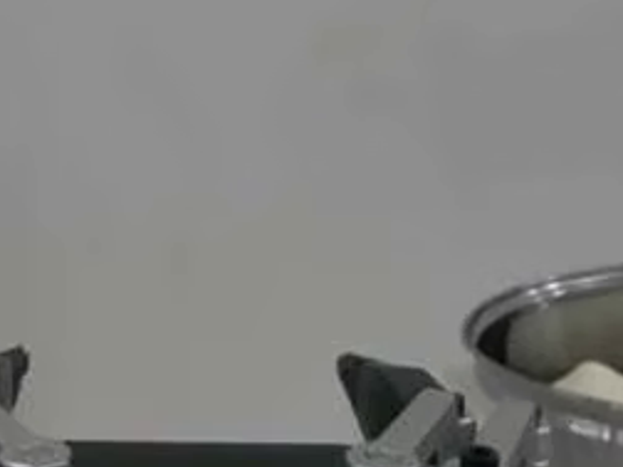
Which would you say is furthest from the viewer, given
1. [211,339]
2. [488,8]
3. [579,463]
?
[211,339]

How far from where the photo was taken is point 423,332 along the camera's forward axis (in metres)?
0.776

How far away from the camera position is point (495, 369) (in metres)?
0.419

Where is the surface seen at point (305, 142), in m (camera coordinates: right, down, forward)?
(-0.008, -0.083, 0.748)

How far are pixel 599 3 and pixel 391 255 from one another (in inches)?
10.74

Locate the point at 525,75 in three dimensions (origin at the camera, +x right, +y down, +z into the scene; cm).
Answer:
(17.8, -13.6, 72.8)

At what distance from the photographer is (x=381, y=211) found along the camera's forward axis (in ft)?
2.484

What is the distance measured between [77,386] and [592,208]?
0.505m

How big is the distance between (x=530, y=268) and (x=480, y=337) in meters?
0.295

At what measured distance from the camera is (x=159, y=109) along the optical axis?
74.8 cm

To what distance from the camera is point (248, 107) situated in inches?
29.30

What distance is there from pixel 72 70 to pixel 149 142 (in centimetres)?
10.1

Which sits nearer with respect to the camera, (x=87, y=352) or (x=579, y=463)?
(x=579, y=463)

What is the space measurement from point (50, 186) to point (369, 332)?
33.2 cm

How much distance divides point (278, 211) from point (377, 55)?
16.5 cm

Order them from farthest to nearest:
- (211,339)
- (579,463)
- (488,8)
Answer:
(211,339), (488,8), (579,463)

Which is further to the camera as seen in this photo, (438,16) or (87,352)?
(87,352)

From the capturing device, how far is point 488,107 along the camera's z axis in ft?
2.410

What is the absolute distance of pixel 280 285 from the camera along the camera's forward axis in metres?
0.774

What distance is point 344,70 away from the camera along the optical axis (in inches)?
28.90

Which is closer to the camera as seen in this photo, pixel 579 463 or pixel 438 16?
pixel 579 463

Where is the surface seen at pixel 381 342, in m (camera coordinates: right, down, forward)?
(0.060, 0.098, 0.780)

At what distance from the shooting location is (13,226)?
0.776 metres
